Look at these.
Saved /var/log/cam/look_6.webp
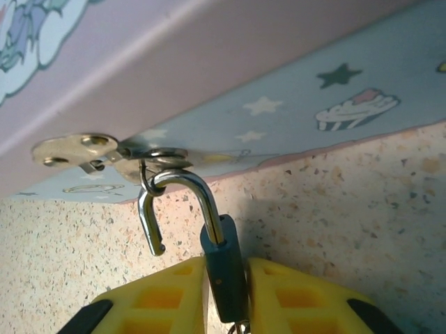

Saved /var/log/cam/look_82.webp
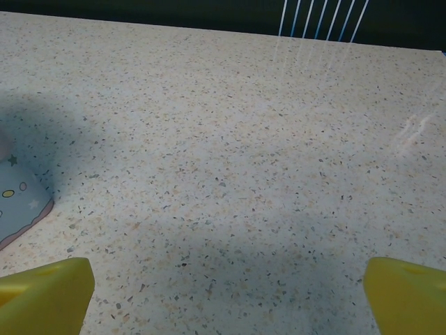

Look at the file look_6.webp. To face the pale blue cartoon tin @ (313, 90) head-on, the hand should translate 1.6 cm right and 6.3 cm up.
